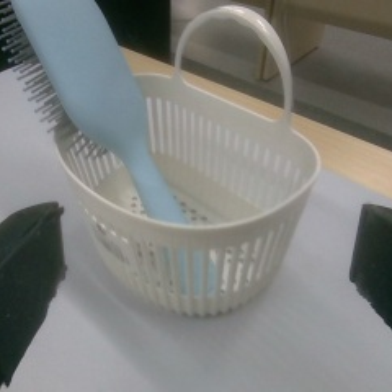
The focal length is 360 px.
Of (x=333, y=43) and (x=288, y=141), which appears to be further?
(x=333, y=43)

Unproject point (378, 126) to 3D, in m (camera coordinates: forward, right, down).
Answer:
(1.556, 0.772, -0.296)

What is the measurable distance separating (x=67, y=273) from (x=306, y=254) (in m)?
0.181

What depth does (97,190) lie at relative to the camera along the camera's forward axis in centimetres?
27.2

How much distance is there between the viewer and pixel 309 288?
0.255m

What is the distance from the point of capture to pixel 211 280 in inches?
7.86

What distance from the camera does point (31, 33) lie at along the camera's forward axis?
0.182 metres

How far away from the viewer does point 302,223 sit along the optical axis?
0.298 metres

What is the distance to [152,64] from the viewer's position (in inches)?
21.23

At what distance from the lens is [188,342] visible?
8.89 inches

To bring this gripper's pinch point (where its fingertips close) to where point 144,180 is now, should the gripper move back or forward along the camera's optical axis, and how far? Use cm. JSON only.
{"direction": "forward", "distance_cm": 10.6}

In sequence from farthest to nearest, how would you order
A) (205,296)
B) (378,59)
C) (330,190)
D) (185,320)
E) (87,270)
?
1. (378,59)
2. (330,190)
3. (87,270)
4. (185,320)
5. (205,296)

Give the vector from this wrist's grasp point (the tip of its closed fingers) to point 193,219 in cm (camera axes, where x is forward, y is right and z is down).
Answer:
(18.3, -0.4, 1.3)

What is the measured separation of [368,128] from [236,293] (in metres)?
1.544

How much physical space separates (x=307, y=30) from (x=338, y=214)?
1881 mm

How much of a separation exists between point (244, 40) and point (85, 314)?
90.20 inches

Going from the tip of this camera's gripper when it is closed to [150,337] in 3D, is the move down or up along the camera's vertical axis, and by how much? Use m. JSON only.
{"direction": "down", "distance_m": 0.085}

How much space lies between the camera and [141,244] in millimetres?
183

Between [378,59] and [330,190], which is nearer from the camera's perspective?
[330,190]

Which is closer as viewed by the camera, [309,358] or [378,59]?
[309,358]

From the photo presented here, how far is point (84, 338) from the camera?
226 mm

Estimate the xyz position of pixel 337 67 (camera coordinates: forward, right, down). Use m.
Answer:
(1.924, 0.745, -0.681)

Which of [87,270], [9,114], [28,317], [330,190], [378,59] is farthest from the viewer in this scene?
[378,59]

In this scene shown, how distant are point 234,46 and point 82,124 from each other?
7.155 feet

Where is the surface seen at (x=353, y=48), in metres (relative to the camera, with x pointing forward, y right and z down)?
(2.080, 0.898, -0.847)

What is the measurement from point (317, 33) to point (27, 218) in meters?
2.262

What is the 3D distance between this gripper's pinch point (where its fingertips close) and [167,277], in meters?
0.100
